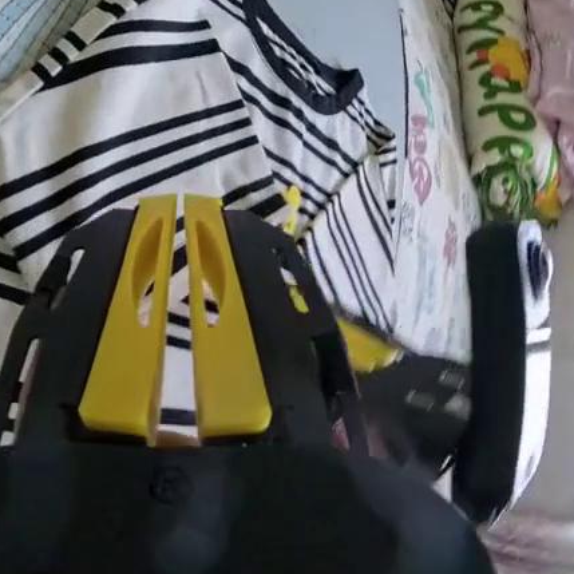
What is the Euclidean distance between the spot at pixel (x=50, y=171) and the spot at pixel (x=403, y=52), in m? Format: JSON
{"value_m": 0.614}
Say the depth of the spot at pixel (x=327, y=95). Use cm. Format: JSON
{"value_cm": 34.3}
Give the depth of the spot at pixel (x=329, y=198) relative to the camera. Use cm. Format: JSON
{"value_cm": 34.3}
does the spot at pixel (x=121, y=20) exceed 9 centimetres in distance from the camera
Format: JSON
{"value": true}
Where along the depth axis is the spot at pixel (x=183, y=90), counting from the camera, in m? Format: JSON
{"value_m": 0.210}
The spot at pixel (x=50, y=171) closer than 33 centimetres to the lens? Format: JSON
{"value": true}
